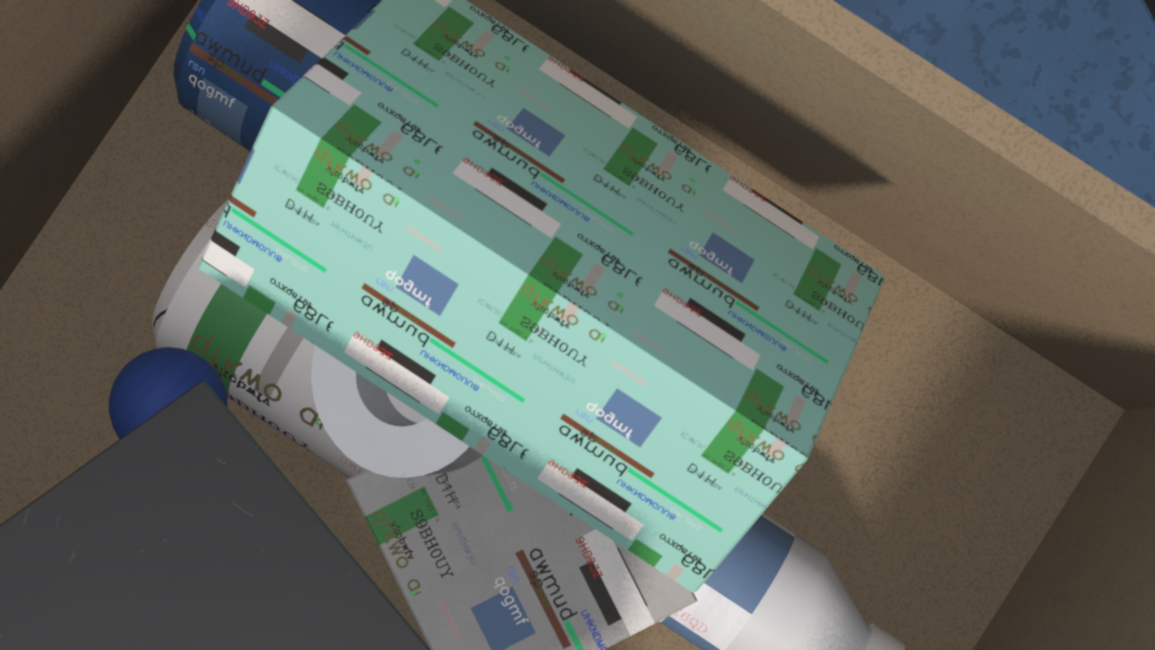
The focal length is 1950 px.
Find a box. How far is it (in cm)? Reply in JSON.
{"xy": [546, 278], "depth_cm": 51.7}
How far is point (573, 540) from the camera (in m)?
0.627
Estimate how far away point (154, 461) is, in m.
0.509
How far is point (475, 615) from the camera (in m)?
0.624
